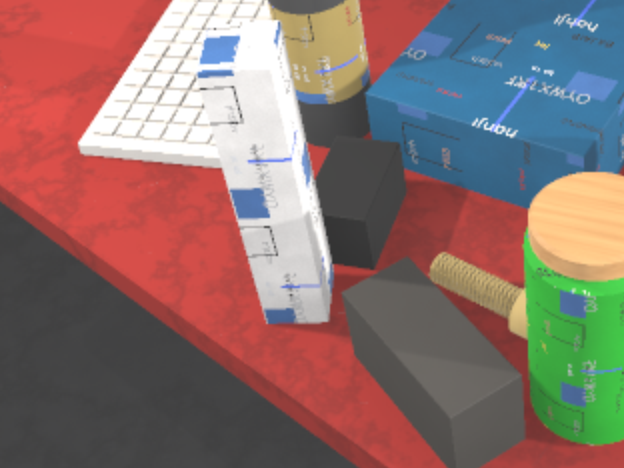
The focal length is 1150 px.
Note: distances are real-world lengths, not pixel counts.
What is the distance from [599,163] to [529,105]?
57mm

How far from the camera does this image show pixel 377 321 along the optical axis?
623mm

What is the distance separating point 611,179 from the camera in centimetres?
54.6

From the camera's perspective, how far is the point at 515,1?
80.4cm

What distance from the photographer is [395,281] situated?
0.641 meters

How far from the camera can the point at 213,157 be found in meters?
0.812

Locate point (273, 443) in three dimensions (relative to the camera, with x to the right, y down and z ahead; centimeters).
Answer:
(-5.8, 31.2, 172.6)

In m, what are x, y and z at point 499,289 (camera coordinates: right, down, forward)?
(0.109, 0.032, 0.668)

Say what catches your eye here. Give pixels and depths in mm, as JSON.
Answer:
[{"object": "box", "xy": [541, 69], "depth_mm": 746}]

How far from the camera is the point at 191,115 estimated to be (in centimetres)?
84.2

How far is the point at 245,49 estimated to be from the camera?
57.9 cm

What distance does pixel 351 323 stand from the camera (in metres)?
0.654
